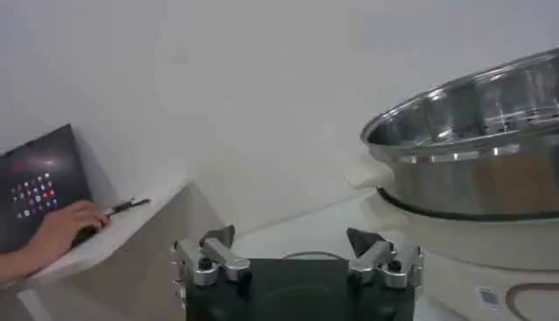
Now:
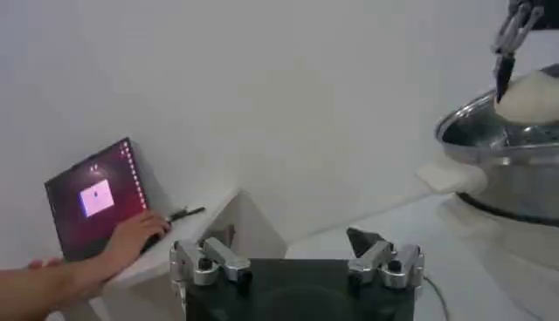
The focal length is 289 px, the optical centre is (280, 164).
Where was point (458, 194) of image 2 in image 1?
[378, 189]
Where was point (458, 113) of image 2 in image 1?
[385, 116]
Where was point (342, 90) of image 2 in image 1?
[292, 87]
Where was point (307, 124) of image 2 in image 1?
[256, 118]
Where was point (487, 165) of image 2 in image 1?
[398, 163]
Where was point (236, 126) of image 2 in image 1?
[185, 118]
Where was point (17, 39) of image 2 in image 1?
out of view
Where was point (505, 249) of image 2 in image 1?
[412, 240]
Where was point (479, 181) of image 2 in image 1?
[387, 178]
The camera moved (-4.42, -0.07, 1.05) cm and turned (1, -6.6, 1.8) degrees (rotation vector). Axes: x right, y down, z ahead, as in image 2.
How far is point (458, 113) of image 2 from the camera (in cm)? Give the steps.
In image 1: (385, 116)
Lens distortion: small
Corrected for the turn = (385, 116) rotated by (-1, 6.6, -1.8) degrees = (423, 115)
Parallax in x = 423 - 458 = -35 px
Pixels from centre = 423 - 280 = 143 px
Depth = (focal length * move right - pixels from centre * move ahead) / parallax = (289 * (-4.42) - 143 * 1.05) / (-35) = (-1277.38 - 150.15) / (-35) = -1427.53 / (-35) = 40.8 cm
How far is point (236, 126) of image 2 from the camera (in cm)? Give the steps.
In image 1: (185, 118)
Lens distortion: small
Corrected for the turn = (185, 118) rotated by (-1, 6.6, -1.8) degrees = (220, 127)
Parallax in x = 220 - 236 = -16 px
Pixels from centre = 220 - 280 = -60 px
Depth = (focal length * move right - pixels from centre * move ahead) / parallax = (289 * (-4.42) - (-60) * 1.05) / (-16) = (-1277.38 - (-63)) / (-16) = -1214.38 / (-16) = 75.9 cm
